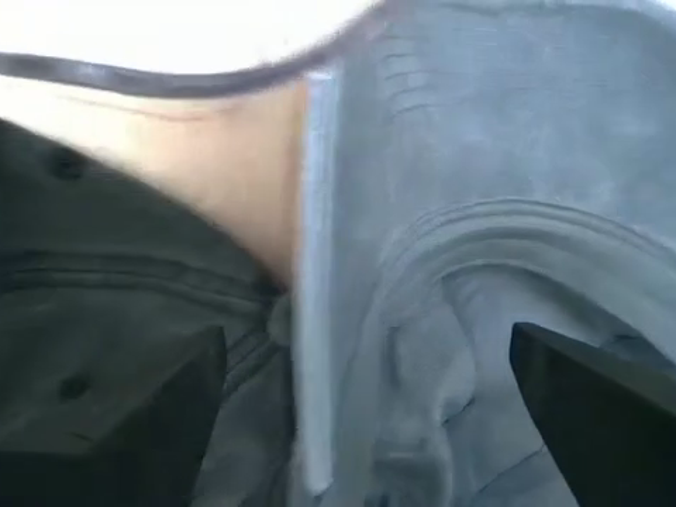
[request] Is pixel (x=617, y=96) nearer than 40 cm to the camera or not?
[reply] yes
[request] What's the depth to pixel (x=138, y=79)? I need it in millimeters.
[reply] Maybe 142 mm.
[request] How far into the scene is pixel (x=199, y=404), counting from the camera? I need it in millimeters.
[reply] It's roughly 88 mm from the lens.
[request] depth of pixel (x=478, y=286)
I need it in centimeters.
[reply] 17.7 cm from the camera.
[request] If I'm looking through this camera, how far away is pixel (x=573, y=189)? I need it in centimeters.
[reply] I'd say 17.8 cm.
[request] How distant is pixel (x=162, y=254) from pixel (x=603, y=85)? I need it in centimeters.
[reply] I get 17.6 cm.
